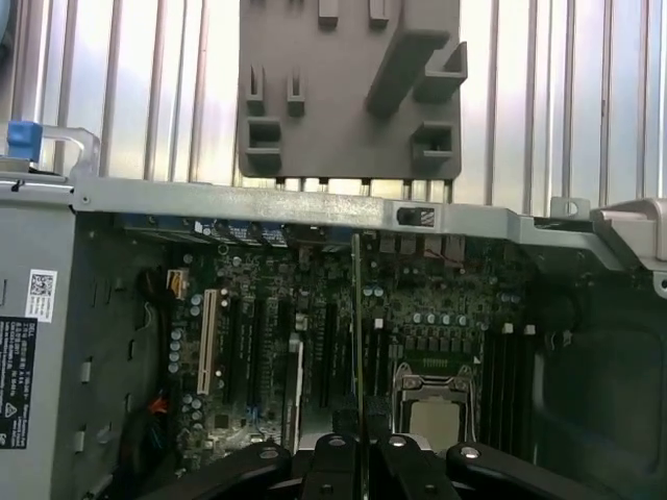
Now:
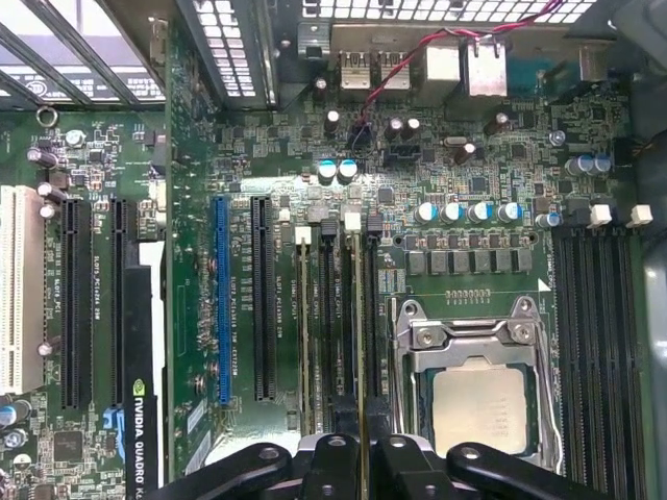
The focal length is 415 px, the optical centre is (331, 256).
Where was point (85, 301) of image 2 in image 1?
[237, 348]
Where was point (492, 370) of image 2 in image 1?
[443, 403]
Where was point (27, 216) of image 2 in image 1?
[215, 305]
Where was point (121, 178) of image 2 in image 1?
[258, 285]
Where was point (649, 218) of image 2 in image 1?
[533, 332]
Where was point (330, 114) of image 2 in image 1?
[372, 263]
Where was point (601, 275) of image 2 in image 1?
[508, 357]
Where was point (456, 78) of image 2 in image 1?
[438, 256]
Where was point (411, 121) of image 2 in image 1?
[414, 270]
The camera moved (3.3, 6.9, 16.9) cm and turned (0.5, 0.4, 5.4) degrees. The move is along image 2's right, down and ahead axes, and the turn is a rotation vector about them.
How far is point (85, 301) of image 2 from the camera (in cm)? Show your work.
Match in image 1: (237, 348)
Lens distortion: small
Without the rotation = (237, 348) rotated by (-0.5, -0.4, -5.4) degrees = (243, 361)
Parallax in x = 243 - 85 = 158 px
Pixels from centre = 243 - 331 = -88 px
Depth = (focal length * move right - pixels from centre * move ahead) / parallax = (415 * 3.3 - (-88) * 16.9) / 158 = (1369.5 - (-1487.2)) / 158 = 2856.7 / 158 = 18.1 cm
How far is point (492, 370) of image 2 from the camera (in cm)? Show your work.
Match in image 1: (443, 403)
Lens distortion: small
Without the rotation = (443, 403) rotated by (-0.5, -0.4, -5.4) degrees = (454, 396)
Parallax in x = 454 - 492 = -38 px
Pixels from centre = 454 - 331 = 123 px
Depth = (focal length * move right - pixels from centre * move ahead) / parallax = (415 * 3.3 - 123 * 16.9) / (-38) = (1369.5 - 2078.7) / (-38) = -709.2 / (-38) = 18.7 cm
